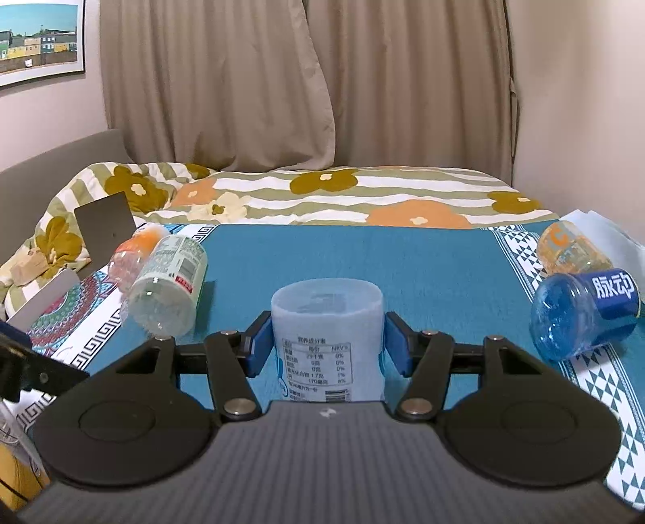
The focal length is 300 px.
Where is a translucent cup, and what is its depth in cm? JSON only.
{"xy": [327, 343], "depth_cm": 11.1}
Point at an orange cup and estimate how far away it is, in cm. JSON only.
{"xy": [571, 248], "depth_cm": 20.4}
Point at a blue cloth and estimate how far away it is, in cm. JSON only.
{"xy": [423, 274], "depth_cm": 28.5}
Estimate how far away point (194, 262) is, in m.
0.26
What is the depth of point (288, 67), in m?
1.15
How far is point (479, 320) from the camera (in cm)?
22.1
